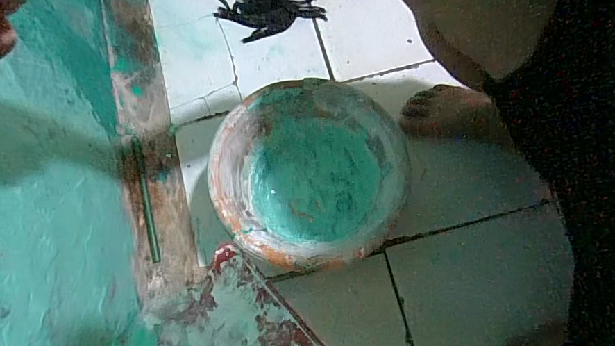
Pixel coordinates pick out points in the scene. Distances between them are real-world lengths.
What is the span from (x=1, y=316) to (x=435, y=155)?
1.993 ft

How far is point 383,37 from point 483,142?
10.53 inches

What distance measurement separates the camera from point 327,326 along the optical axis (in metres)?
0.612

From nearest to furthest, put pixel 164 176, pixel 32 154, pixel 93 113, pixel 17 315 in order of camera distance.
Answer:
pixel 17 315 → pixel 32 154 → pixel 93 113 → pixel 164 176

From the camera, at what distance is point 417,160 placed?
0.670 m

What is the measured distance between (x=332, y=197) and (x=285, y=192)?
0.257 feet

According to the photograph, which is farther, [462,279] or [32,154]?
[462,279]

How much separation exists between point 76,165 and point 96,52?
0.276 m

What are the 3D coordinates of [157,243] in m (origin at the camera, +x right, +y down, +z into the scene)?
(-0.249, 0.117, 0.643)

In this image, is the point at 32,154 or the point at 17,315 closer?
the point at 17,315

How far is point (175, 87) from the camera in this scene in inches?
27.65

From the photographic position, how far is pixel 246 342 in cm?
29.9

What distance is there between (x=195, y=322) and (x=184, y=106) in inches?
18.18

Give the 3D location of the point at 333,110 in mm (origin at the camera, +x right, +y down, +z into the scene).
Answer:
(37, -89, 551)

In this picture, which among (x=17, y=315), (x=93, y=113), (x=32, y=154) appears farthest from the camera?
(x=93, y=113)

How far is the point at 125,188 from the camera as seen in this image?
629 millimetres

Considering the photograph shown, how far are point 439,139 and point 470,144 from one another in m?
0.052

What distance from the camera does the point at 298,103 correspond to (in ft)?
1.778

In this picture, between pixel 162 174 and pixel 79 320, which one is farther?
pixel 162 174

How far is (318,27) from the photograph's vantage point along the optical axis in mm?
738

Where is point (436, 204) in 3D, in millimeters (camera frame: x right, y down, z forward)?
(223, 54, 666)

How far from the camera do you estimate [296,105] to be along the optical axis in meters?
0.544

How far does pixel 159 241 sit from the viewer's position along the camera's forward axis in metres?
0.642
